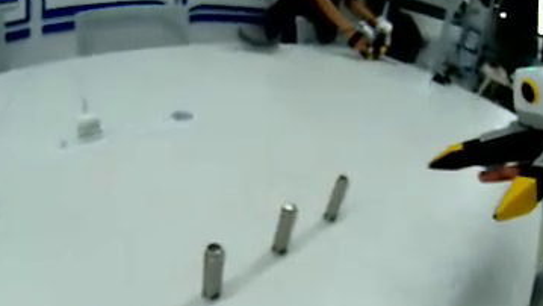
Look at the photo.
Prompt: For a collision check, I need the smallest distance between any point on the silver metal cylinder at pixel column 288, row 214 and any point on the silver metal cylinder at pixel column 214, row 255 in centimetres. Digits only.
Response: 7.3

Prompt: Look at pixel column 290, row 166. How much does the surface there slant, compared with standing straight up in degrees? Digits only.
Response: 90

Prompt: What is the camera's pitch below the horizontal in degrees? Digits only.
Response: 28

